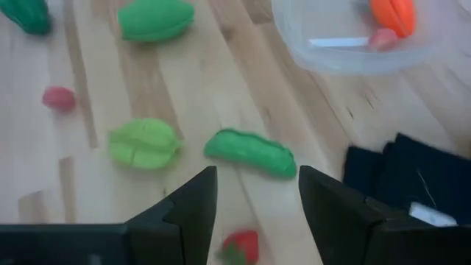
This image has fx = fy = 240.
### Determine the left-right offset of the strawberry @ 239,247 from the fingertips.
From here, 0.8 cm to the left.

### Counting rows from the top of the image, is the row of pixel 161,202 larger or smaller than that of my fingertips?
The row number is larger for pixel 161,202.

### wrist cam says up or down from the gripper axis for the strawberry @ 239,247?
Down, in the camera frame.

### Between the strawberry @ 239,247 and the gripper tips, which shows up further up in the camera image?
The gripper tips are further up in the camera image.

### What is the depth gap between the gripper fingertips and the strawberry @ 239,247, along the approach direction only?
Roughly 5.3 cm.

